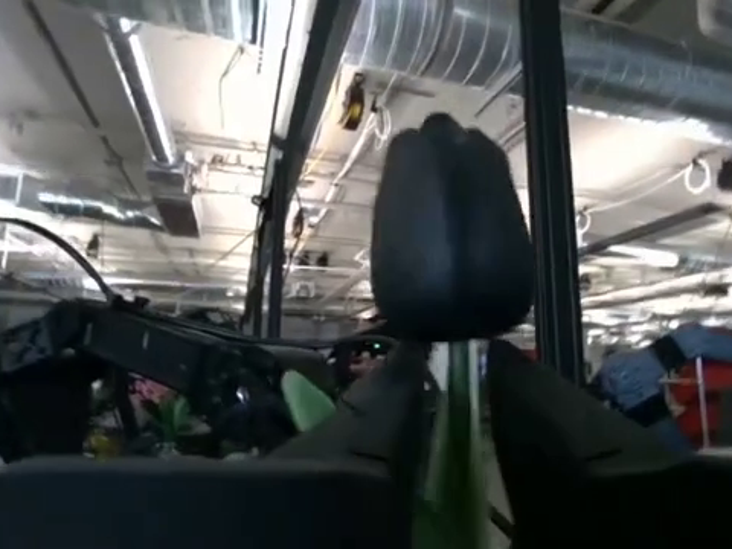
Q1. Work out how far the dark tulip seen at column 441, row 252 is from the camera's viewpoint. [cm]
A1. ~9.8 centimetres

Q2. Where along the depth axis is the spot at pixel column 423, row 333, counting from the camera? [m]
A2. ~0.103 metres

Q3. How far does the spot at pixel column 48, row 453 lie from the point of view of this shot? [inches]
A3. ~15.4 inches

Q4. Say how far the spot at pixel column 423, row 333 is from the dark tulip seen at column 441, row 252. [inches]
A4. ~0.7 inches

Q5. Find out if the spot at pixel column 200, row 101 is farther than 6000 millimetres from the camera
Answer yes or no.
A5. no

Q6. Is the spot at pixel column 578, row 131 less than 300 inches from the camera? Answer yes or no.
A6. yes

